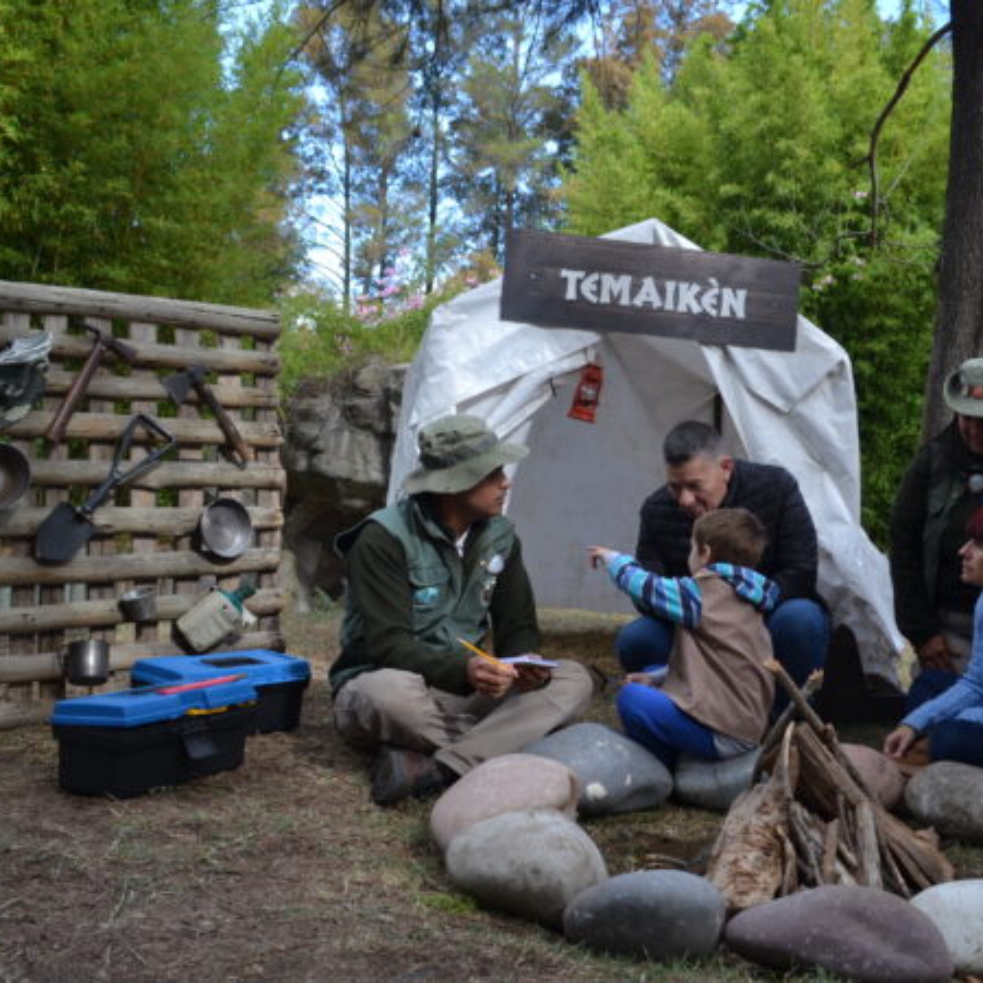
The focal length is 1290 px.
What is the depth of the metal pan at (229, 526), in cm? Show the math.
Opposite edges: (225, 497), (225, 562)
Actual size ~ 24.2 cm
Size in pixels = 562 - 497 = 65 px
Distance from the camera = focal length * actual size / size in pixels = 1290 * 24.2 / 65 = 480.3 cm
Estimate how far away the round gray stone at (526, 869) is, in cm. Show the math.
Opposite edges: (444, 869), (608, 869)
Actual size ~ 35.3 cm
Size in pixels = 608 - 444 = 164 px
Distance from the camera = focal length * actual size / size in pixels = 1290 * 35.3 / 164 = 277.7 cm
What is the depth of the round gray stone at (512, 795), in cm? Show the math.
Opposite edges: (428, 820), (578, 782)
Actual size ~ 38.8 cm
Size in pixels = sqrt((578 - 428)**2 + (820 - 782)**2) = 155 px
Distance from the camera = focal length * actual size / size in pixels = 1290 * 38.8 / 155 = 322.9 cm
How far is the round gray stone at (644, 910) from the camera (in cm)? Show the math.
Opposite edges: (563, 915), (726, 915)
Actual size ~ 31.9 cm
Size in pixels = 726 - 563 = 163 px
Distance from the camera = focal length * actual size / size in pixels = 1290 * 31.9 / 163 = 252.5 cm
